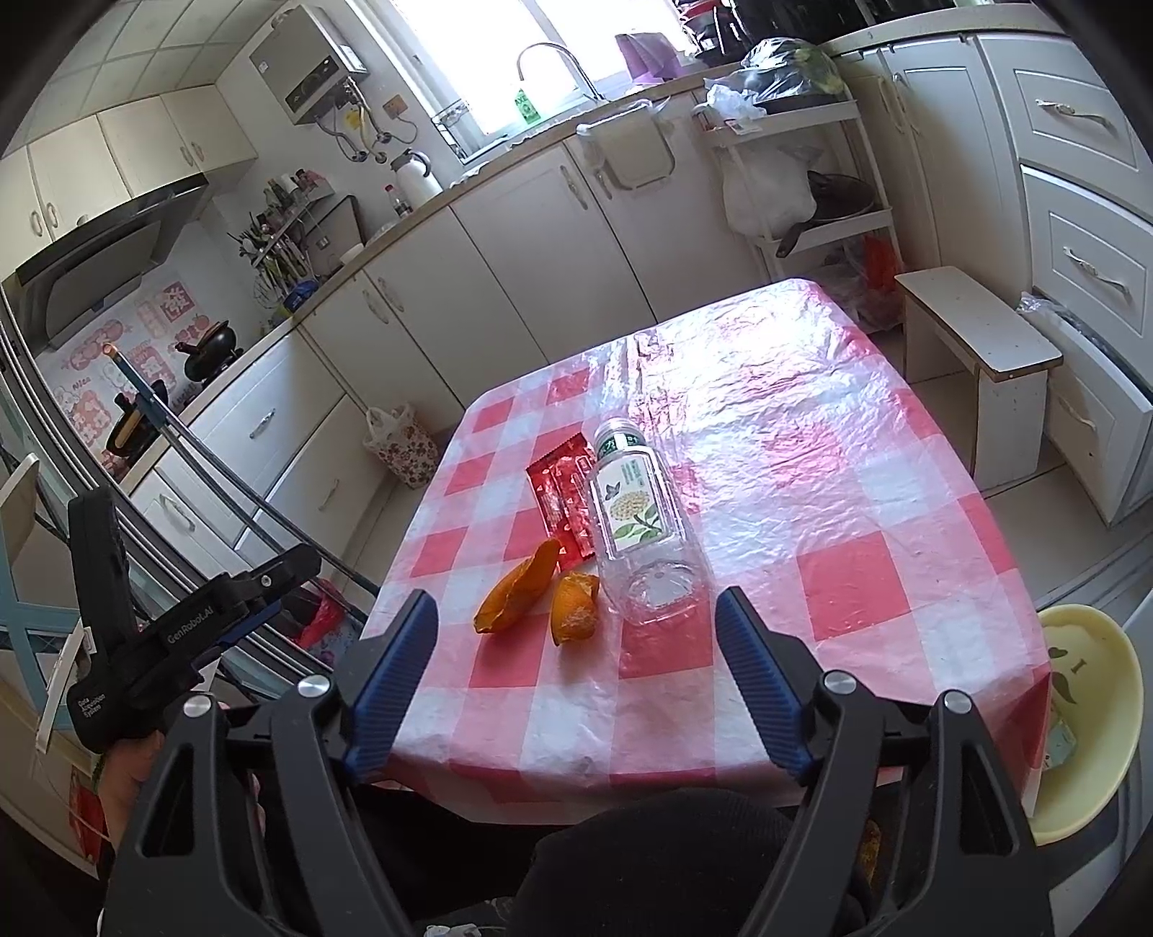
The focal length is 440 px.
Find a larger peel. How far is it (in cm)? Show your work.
Pixel: (516, 595)
Opposite edges: (475, 631), (558, 556)
Span in the image = √((558 - 475)² + (631 - 556)²) = 112 px
True span ≈ 8.0 cm
Distance = focal length × true span / span in the image = 440 × 8.0 / 112 = 31.4 cm
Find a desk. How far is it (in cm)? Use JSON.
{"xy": [865, 520], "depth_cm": 22.5}
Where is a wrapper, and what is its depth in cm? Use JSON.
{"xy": [566, 498], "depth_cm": 37.9}
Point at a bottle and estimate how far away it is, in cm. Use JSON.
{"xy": [642, 534], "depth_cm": 23.2}
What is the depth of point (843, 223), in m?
0.746
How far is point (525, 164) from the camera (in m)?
0.970
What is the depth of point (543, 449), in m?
0.462
